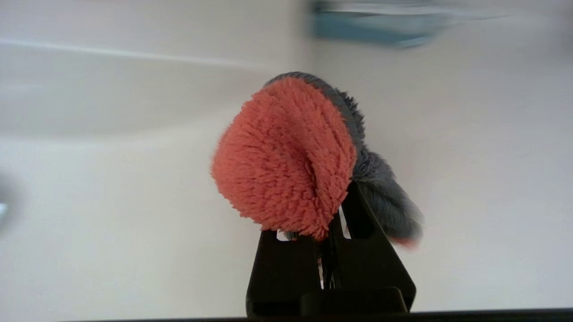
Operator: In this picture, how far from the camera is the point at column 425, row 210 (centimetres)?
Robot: 26.5 centimetres
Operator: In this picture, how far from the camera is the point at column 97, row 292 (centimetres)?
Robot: 26.7 centimetres
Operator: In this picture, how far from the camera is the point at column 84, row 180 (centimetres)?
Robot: 27.8 centimetres
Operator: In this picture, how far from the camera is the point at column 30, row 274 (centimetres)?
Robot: 26.8 centimetres
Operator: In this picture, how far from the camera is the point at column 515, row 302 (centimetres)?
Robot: 26.0 centimetres
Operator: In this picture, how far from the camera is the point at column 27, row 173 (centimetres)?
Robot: 27.7 centimetres
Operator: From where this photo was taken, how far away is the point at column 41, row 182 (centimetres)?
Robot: 27.8 centimetres
